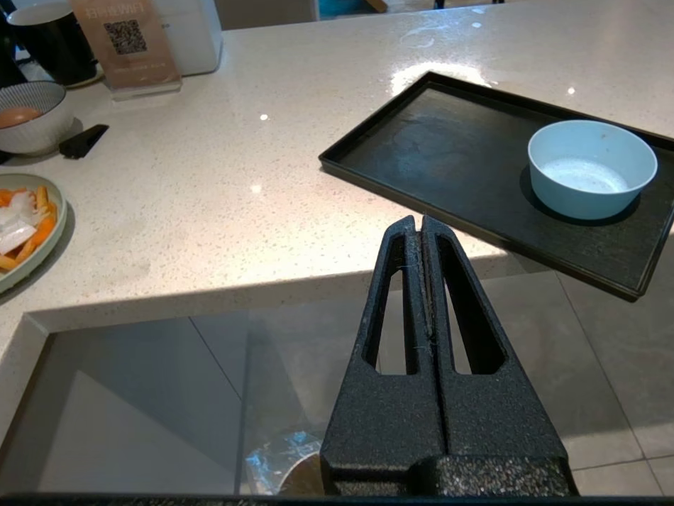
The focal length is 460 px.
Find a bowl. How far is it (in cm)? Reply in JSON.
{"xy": [594, 166], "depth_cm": 50.2}
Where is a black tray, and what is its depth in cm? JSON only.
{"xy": [433, 153], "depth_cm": 54.7}
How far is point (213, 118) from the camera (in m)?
0.627
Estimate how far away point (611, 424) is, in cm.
114.6
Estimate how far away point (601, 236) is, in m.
0.446
